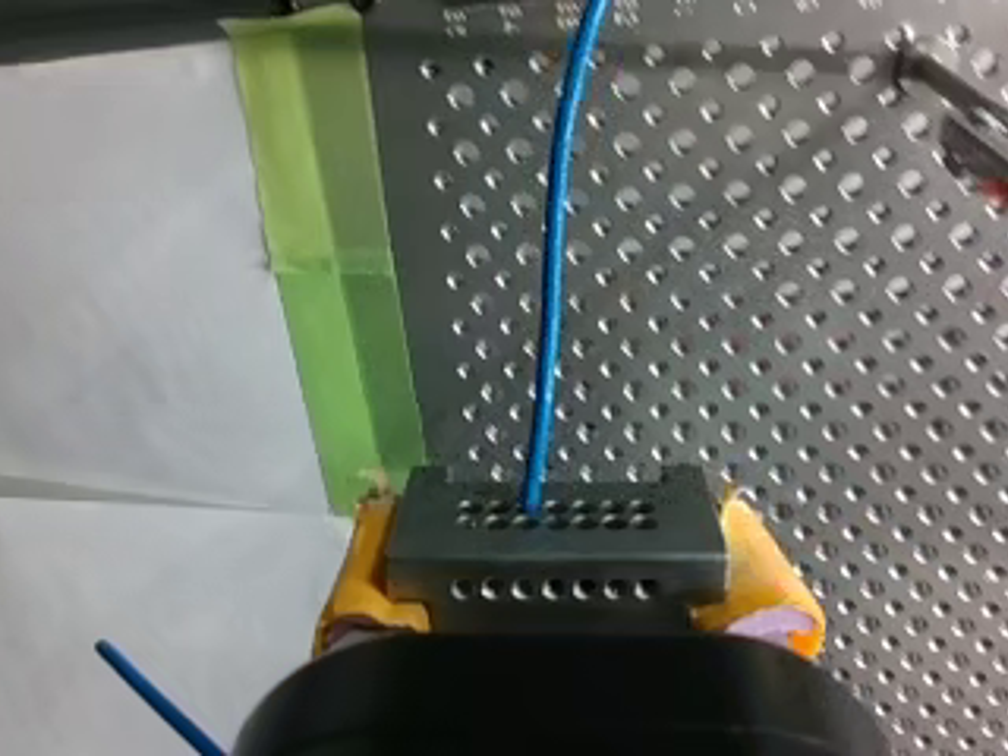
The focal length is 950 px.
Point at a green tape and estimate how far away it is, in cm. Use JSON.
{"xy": [297, 55], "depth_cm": 34.8}
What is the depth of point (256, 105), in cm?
35.8
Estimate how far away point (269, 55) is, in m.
0.349
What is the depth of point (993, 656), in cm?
42.7
